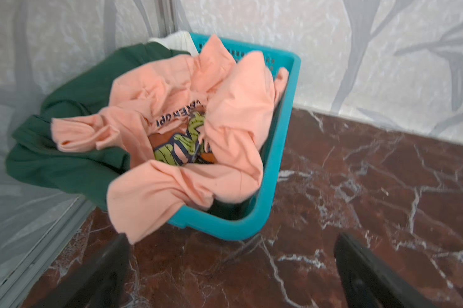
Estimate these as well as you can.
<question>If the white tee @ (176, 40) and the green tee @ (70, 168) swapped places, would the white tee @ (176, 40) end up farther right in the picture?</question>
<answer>no</answer>
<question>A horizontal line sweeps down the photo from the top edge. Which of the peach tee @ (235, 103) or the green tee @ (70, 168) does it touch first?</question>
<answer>the peach tee</answer>
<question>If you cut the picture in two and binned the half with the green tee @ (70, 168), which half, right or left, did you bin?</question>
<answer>left</answer>
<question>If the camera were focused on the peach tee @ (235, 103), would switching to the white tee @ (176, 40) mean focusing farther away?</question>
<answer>yes</answer>
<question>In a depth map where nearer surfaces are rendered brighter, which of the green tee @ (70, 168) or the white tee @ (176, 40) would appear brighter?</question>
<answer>the green tee</answer>
